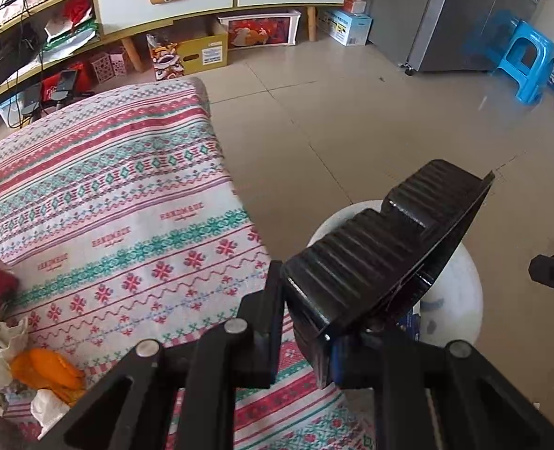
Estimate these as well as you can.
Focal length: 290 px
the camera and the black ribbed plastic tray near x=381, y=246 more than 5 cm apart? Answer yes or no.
yes
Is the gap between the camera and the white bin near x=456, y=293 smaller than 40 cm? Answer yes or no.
yes
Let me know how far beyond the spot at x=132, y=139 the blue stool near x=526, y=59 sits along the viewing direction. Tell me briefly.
The gap is 85.1 cm.
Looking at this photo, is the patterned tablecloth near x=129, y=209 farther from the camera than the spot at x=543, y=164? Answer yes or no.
no
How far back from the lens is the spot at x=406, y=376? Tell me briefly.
I'd say 5.7 cm.
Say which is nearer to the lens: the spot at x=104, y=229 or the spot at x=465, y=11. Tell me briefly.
the spot at x=104, y=229
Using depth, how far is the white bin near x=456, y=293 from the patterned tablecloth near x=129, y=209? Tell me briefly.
Looks like 33.7 cm.
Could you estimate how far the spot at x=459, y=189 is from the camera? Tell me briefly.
I'd say 10.6 cm.
